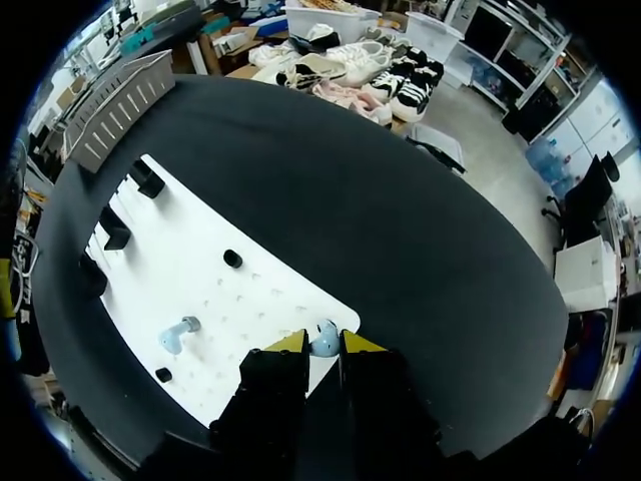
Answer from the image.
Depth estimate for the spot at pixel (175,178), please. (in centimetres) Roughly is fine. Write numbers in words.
Seventeen centimetres.

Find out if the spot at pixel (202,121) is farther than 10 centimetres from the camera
Yes.

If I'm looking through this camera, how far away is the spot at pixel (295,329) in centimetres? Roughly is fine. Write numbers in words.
Fourteen centimetres.

